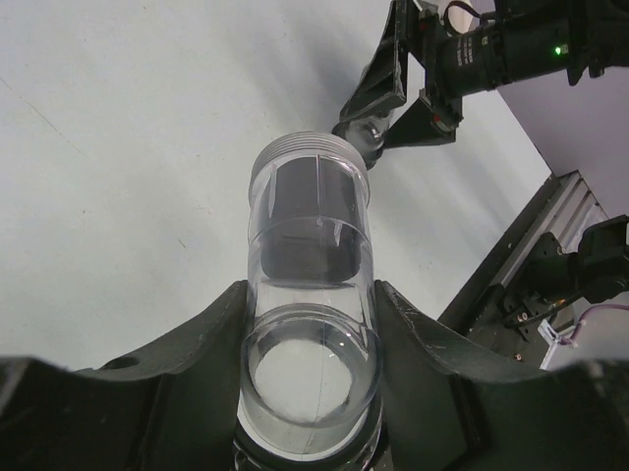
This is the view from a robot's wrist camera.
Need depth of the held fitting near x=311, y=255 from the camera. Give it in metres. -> The range from the camera to the held fitting near x=311, y=255 is 0.132m.
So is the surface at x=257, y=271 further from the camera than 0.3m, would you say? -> No.
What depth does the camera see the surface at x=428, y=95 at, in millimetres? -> The z-distance from the camera to the surface at x=428, y=95 is 349mm.
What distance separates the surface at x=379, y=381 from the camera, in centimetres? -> The surface at x=379, y=381 lies at roughly 11.8cm from the camera.
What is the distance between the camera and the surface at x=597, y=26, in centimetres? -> The camera sees the surface at x=597, y=26 at a depth of 28.0cm.
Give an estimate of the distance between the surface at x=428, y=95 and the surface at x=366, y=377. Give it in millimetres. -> Measured point to point, the surface at x=428, y=95 and the surface at x=366, y=377 are 304mm apart.
